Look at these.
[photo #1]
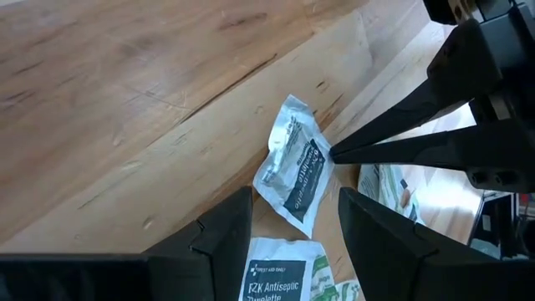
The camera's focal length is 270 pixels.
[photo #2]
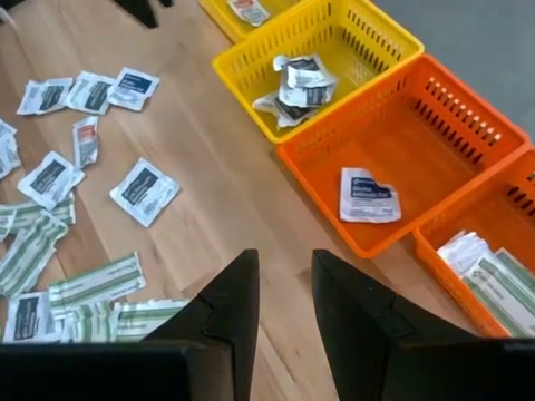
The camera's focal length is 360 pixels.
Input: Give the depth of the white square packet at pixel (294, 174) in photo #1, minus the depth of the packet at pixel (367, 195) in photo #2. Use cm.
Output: -18.9
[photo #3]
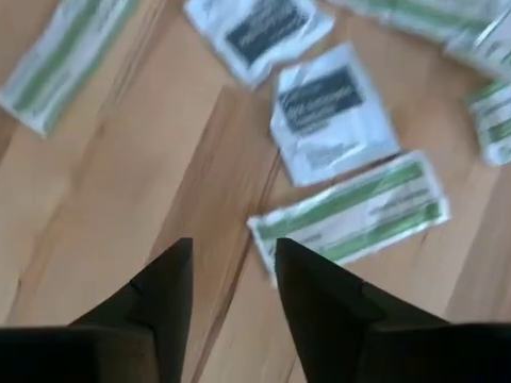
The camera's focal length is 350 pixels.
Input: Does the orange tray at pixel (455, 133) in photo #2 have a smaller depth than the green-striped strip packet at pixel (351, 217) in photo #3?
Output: no
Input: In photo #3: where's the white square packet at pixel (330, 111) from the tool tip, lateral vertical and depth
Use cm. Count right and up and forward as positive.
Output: (4.7, 3.5, 6.7)
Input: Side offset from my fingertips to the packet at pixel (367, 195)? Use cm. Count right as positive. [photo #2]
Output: 8.5
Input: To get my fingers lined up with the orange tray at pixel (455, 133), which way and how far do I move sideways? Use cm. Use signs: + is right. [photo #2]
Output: 16.1
